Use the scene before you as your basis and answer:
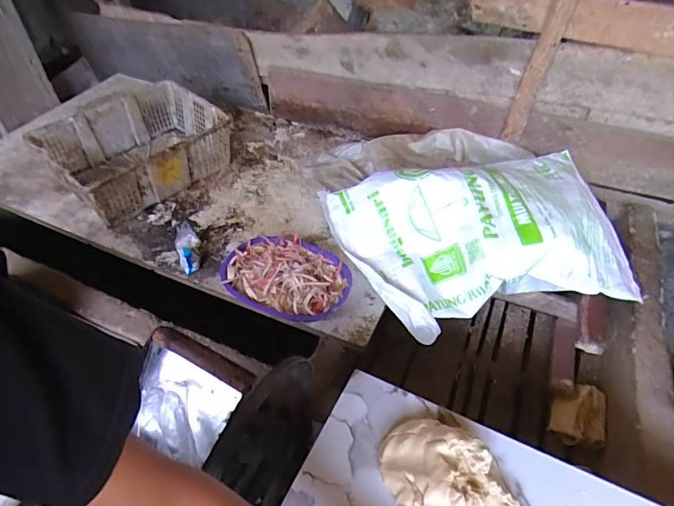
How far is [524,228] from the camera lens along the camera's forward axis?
3.127ft

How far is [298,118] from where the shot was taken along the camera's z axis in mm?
1512

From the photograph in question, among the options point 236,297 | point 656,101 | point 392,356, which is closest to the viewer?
point 236,297

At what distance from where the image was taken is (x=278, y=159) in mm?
1371

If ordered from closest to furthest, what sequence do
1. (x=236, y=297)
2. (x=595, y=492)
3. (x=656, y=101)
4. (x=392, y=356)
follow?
(x=595, y=492) → (x=236, y=297) → (x=392, y=356) → (x=656, y=101)

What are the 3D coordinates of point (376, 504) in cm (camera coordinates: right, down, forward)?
(5.0, 32.0, 55.1)

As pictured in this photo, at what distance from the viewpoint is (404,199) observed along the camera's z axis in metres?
1.028

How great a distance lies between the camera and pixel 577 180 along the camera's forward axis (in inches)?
42.55

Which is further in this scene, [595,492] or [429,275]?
[429,275]

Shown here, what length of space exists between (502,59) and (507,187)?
484 mm

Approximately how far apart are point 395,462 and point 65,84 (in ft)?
6.983

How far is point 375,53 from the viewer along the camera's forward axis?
1329 mm

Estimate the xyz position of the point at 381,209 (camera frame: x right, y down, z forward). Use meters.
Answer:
(0.103, -0.100, 1.029)

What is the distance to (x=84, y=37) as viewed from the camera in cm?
166.1

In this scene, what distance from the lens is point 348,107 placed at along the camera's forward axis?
4.680ft

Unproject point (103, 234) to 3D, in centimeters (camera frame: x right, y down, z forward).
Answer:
(-61.2, -4.7, 115.3)

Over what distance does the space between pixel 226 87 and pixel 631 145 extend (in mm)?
1301

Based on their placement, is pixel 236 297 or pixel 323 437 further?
pixel 236 297

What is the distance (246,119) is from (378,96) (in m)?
0.493

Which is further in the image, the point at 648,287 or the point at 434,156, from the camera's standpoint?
the point at 434,156

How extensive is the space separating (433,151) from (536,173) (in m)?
0.354

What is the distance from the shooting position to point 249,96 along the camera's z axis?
1556 mm

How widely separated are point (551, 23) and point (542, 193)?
492 millimetres
